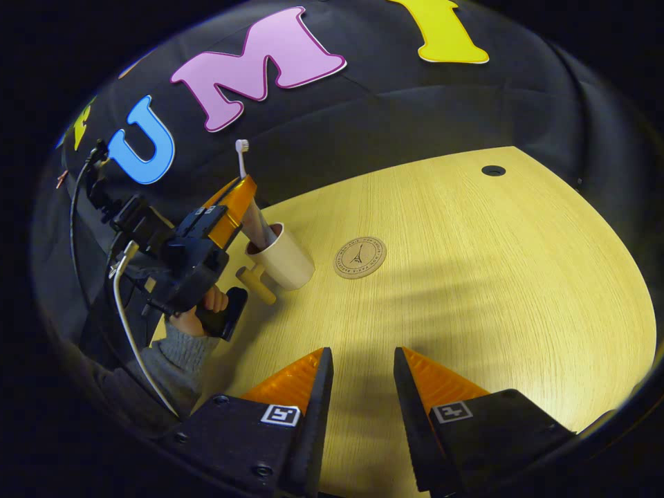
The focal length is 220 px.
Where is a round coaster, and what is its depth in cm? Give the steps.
Pixel: (360, 257)
Edge pixels: (336, 271), (383, 243)
Apparent size = sqrt((383 - 336)^2 + (271 - 243)^2) = 55 px
Real size: about 9.3 cm
Depth = focal length * real size / apparent size = 220 * 9.3 / 55 = 37.2 cm
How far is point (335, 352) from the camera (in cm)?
25.8
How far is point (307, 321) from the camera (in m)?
0.312
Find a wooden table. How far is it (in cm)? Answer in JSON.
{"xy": [503, 290], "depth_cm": 22.6}
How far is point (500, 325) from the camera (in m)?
0.200
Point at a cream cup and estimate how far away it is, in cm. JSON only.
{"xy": [288, 261], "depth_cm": 34.7}
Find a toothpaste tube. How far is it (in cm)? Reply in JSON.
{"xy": [258, 225], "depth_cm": 31.3}
